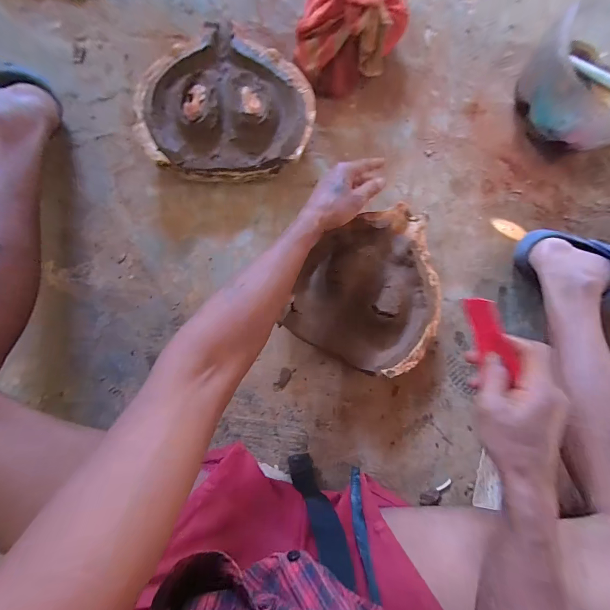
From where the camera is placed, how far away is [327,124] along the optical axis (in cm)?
55.4

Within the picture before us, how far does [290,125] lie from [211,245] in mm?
234

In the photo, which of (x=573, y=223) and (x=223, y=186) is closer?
(x=223, y=186)

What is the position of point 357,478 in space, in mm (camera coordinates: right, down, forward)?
(80, 266, 456)

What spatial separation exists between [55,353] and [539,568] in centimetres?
66.4

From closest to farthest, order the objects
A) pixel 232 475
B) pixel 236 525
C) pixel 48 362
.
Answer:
1. pixel 236 525
2. pixel 232 475
3. pixel 48 362

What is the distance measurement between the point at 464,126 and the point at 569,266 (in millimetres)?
323

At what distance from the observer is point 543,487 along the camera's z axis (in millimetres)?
275

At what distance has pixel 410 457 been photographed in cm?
53.1

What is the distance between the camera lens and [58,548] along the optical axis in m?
0.142

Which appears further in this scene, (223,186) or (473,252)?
(473,252)

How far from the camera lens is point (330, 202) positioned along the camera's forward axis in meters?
0.394

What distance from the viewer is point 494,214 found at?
581 mm

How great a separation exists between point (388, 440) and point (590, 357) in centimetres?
33.0

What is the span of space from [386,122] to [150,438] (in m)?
0.619

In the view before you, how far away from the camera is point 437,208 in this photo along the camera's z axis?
56.5cm

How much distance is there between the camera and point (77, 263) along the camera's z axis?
1.588 ft

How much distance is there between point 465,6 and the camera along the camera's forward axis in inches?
23.26

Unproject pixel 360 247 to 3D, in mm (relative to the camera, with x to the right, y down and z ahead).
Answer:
(90, -93, 479)

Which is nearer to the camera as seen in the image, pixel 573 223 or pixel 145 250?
pixel 145 250

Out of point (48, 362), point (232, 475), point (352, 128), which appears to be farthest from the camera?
point (352, 128)

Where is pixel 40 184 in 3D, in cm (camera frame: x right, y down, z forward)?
(-38.0, -17.2, 42.8)

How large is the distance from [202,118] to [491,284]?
1.914 feet
